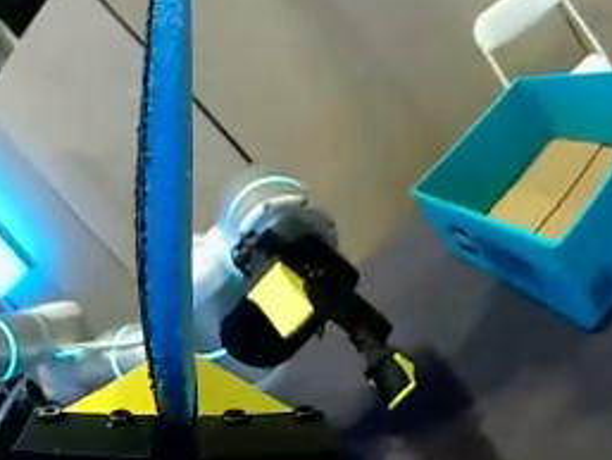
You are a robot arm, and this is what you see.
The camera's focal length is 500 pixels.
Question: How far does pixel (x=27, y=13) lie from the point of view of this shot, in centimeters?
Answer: About 456.5 centimeters.

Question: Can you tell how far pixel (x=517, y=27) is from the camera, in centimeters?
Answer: 176.5 centimeters from the camera.

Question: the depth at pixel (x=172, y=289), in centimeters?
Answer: About 8.0 centimeters from the camera.

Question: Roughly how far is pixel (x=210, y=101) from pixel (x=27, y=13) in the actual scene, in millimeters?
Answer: About 4439 millimeters apart.

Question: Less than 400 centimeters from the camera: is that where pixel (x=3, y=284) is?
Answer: yes

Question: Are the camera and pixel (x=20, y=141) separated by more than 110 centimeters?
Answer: yes

